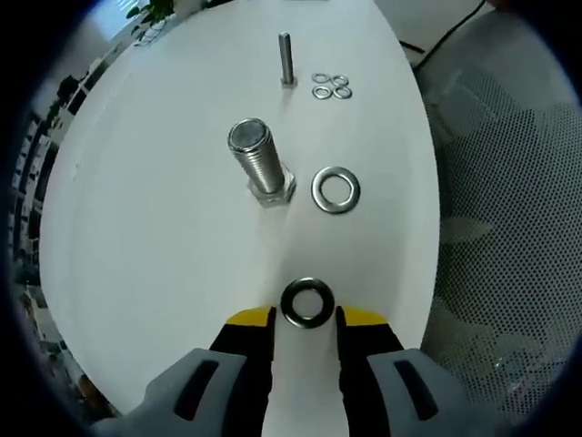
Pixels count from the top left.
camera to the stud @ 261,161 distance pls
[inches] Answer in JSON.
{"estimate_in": 3.3}

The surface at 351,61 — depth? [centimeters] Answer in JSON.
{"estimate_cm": 16.8}

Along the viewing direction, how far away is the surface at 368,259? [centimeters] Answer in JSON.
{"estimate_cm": 12.9}

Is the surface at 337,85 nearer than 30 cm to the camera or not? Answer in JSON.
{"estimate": true}

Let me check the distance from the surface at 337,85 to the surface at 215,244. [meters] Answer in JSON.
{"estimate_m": 0.188}

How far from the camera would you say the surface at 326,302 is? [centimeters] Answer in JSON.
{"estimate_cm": 12.4}

